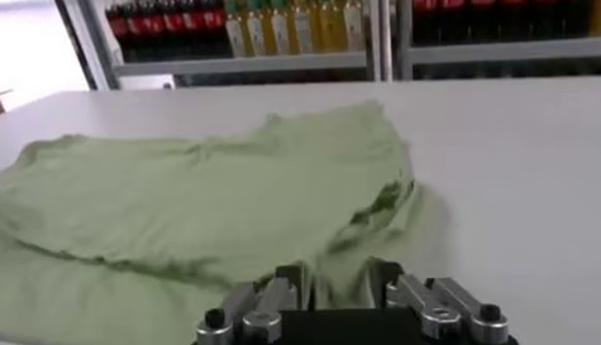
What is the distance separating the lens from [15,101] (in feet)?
8.798

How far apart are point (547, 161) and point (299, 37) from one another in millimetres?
902

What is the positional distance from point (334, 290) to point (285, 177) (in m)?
0.185

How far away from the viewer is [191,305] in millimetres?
328

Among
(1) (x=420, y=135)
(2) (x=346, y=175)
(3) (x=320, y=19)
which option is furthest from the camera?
(3) (x=320, y=19)

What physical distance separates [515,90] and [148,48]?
3.875 ft

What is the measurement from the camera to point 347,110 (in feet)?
1.974

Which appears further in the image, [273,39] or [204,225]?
[273,39]

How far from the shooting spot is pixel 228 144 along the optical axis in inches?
21.92

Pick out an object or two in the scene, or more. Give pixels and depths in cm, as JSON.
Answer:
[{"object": "shirt", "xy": [173, 211], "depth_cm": 44.6}]

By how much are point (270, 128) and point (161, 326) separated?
1.091 feet

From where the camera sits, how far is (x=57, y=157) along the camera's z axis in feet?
2.057

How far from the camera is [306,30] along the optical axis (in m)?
1.184

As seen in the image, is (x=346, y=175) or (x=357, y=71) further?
(x=357, y=71)

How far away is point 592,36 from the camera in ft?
3.154

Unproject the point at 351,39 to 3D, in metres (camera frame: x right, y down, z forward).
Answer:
(0.140, -0.363, 1.150)

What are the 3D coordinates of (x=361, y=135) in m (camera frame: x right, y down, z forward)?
(0.077, -0.046, 0.528)

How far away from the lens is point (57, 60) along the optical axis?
2.415 m
